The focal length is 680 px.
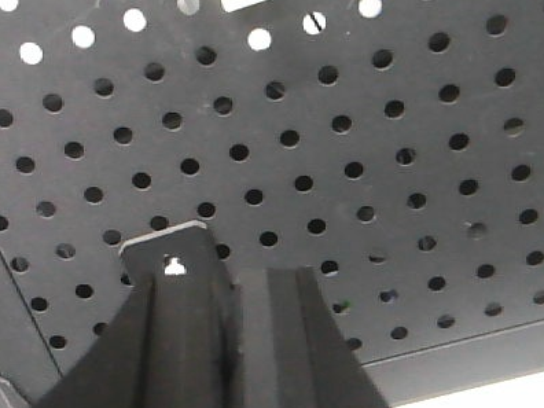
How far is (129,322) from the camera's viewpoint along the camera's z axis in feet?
0.310

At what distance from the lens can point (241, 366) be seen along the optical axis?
3.51 inches

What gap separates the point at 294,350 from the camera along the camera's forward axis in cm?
9.1

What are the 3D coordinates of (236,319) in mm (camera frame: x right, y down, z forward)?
(-5, 16, 98)

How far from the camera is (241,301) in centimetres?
10.1

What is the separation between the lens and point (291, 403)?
8.2 cm

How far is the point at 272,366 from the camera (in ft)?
0.290

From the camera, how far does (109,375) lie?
8.3 cm

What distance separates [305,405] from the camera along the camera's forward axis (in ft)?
0.266

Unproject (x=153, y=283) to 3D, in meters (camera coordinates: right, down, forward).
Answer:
(-0.018, 0.012, 0.105)

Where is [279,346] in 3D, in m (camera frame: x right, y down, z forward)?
(0.001, 0.019, 0.092)

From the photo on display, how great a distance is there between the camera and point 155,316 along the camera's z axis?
3.83 inches
